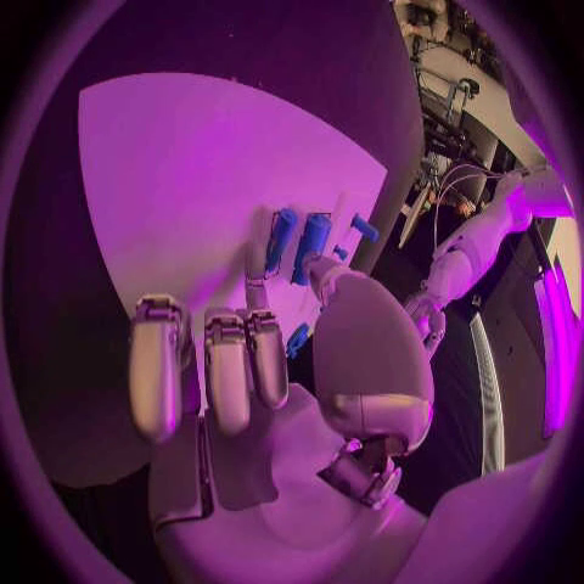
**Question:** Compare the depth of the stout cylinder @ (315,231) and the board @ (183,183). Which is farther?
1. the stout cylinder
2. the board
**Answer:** 1

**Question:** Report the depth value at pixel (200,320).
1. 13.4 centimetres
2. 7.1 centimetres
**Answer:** 1

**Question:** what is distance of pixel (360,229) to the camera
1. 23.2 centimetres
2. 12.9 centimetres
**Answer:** 1

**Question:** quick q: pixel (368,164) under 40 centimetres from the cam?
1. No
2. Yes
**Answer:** 2

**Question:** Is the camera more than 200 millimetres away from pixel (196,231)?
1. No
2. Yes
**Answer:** 1

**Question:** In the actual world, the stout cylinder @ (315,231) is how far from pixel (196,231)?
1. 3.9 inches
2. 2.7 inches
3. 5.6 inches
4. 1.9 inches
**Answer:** 1

